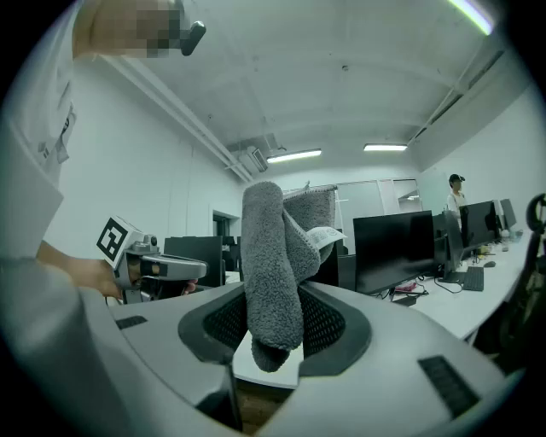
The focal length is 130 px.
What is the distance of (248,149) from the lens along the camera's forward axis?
277.9 cm

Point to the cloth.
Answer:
(275,266)

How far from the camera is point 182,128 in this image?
1687mm

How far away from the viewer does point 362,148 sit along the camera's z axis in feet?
9.716

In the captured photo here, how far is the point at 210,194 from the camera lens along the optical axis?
7.955 feet

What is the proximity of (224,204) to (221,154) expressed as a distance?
1.105 m

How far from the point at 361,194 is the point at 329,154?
1351mm

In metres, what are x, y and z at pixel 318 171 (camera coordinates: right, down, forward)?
(1.187, -1.201, 3.204)

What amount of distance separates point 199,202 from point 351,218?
329.1 centimetres

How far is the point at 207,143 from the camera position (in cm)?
195.6

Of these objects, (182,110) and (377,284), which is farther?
(182,110)

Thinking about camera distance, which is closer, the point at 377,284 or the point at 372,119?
the point at 377,284

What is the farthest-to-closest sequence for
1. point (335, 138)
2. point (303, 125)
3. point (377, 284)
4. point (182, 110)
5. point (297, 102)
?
point (335, 138) > point (303, 125) > point (297, 102) > point (182, 110) > point (377, 284)

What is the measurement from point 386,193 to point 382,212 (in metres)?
0.540

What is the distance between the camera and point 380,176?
278.4 centimetres

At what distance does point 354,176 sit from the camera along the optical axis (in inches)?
116.60

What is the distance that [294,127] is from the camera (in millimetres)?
2538

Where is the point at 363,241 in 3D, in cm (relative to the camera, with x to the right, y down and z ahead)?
(39.6, 10.4, 49.6)
